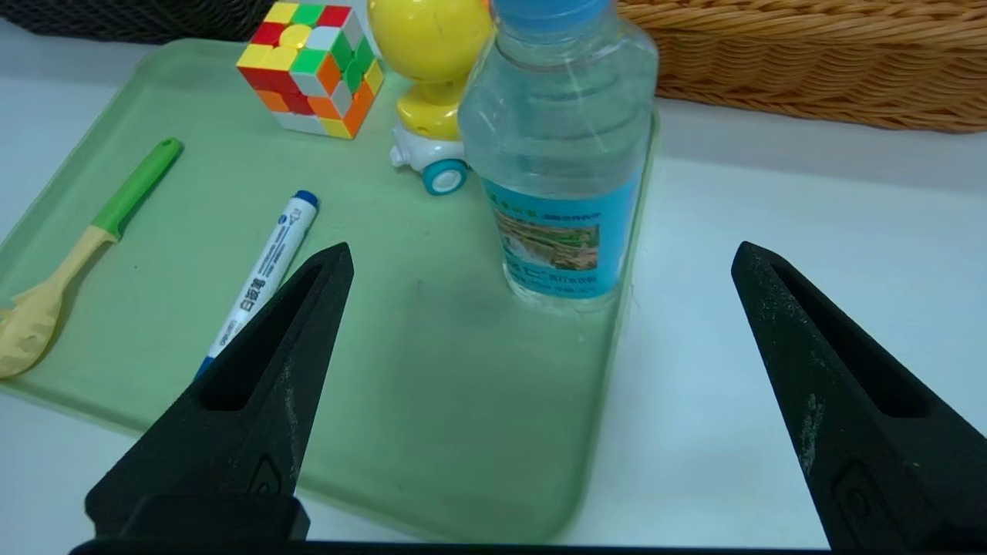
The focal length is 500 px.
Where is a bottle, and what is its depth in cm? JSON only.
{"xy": [557, 109], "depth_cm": 13.7}
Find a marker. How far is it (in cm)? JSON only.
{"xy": [296, 218], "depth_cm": 28.3}
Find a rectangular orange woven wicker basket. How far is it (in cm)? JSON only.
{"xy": [875, 62], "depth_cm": 23.0}
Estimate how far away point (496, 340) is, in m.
0.253
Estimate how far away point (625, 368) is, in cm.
24.0
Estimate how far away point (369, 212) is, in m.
0.297
